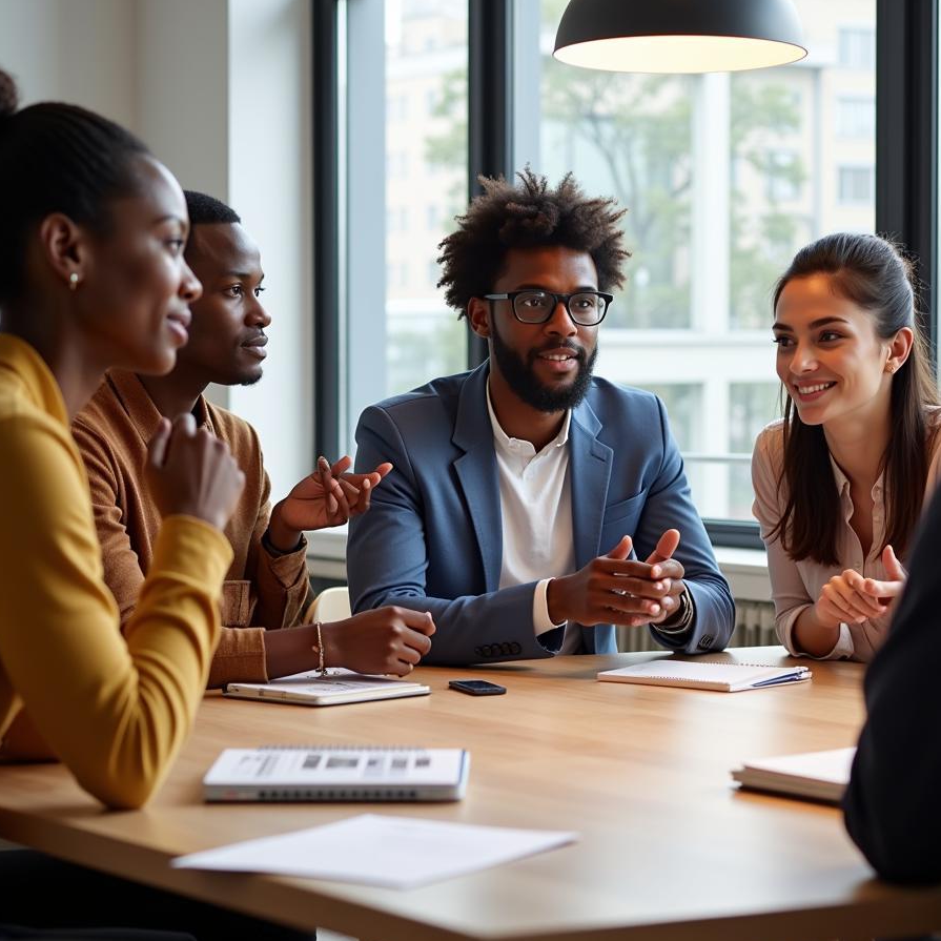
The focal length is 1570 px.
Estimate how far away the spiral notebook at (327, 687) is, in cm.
218.8
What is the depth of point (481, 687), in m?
2.254
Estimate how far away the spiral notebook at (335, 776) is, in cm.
156.6
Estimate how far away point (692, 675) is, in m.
2.381
